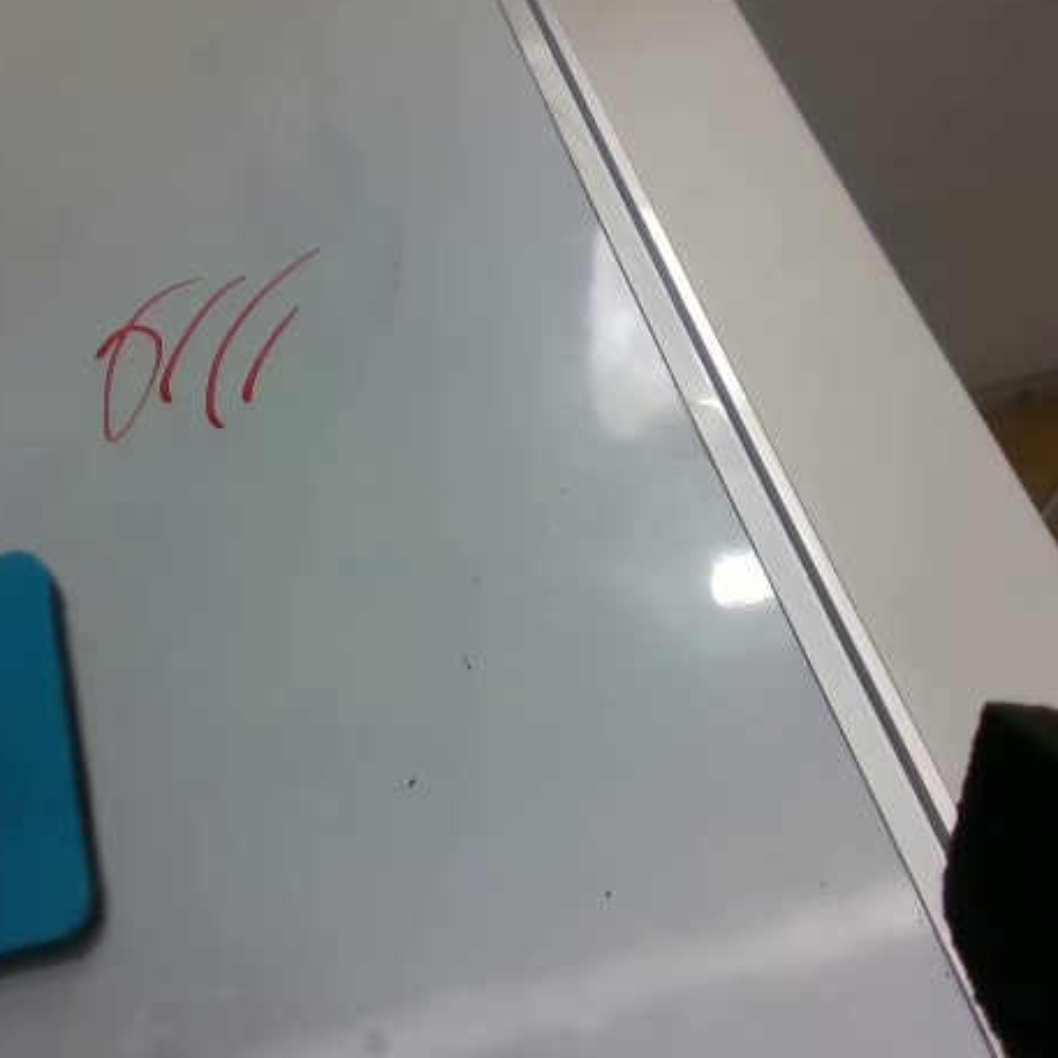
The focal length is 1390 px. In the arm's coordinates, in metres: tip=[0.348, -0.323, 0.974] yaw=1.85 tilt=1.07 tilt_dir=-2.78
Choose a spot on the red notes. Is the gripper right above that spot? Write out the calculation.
Red notes: at (204, 355)
Spot straight below the gripper: below the picture
Error right in the picture ≈ -0.079 m
Error up in the picture ≈ 0.290 m
Picture right, in the arm's axes = (cos(yaw), sin(yaw)) = (cos(1.85), sin(1.85)) = (-0.276, 0.961)
Picture up, in the arm's axes = (-sin(yaw), cos(yaw)) = (-0.961, -0.276)
Move = error right × picture right + error up × picture up = -0.079 × (-0.276, 0.961) + 0.290 × (-0.961, -0.276) = (-0.257, -0.156) m
Goal = tip + move = (0.348, -0.323) + (-0.257, -0.156) = (0.091, -0.479) m
Distance to move = √((-0.257)² + (-0.156)²) = 0.301 m
Lined up (within 0.02 m)? 0.301 ≥ 0.02, so no
